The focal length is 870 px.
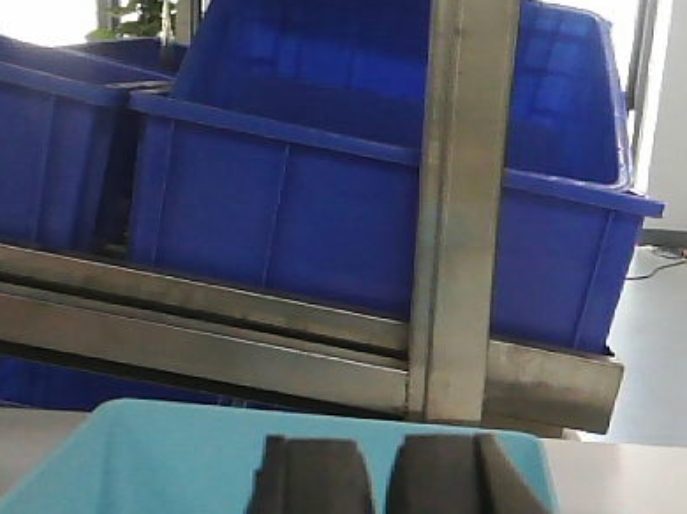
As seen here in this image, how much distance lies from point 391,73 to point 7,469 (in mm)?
590

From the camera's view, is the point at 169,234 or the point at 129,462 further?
the point at 169,234

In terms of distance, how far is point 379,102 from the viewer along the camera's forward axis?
987 mm

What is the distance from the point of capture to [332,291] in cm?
81.7

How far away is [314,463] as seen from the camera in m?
0.105

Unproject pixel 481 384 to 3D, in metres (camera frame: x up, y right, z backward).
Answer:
(-0.110, 0.119, -0.742)

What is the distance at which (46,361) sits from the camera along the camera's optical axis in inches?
29.32

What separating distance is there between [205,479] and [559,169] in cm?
50.9

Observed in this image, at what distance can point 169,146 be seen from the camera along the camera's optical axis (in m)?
0.806

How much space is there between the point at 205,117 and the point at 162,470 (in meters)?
0.373

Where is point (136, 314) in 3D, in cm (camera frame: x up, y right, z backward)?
(-5.0, -17.9, -76.6)

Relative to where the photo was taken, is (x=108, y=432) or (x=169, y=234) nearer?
(x=108, y=432)

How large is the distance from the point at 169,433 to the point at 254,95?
506mm

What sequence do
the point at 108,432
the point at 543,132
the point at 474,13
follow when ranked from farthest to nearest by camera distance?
the point at 543,132, the point at 474,13, the point at 108,432

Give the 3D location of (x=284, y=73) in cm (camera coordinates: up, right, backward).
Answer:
(20.4, -6.5, -97.1)

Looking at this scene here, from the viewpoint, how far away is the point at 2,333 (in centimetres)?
76.5

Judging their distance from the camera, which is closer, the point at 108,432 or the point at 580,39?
the point at 108,432

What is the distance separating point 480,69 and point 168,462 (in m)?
0.386

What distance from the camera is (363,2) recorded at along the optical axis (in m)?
0.981

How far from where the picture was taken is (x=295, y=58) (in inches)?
38.43

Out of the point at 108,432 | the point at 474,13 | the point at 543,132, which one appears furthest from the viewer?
the point at 543,132

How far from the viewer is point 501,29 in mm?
681
